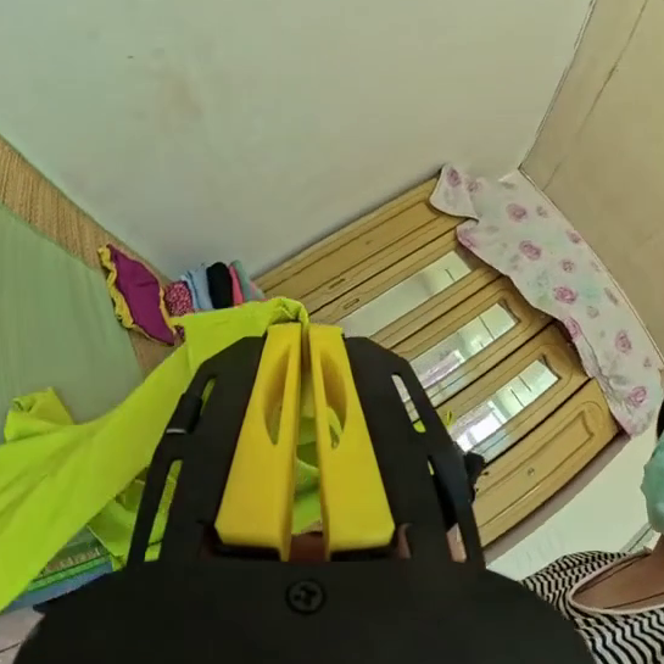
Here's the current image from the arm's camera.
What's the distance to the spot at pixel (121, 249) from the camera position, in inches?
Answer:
roughly 52.1 in
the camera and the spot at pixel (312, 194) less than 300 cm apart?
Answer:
yes
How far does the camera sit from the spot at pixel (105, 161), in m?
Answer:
roughly 1.001 m
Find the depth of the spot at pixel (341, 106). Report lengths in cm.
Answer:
roughly 142.1 cm
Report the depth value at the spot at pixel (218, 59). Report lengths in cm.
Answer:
roughly 92.9 cm
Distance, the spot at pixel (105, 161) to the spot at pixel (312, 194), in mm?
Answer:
roughly 1129 mm
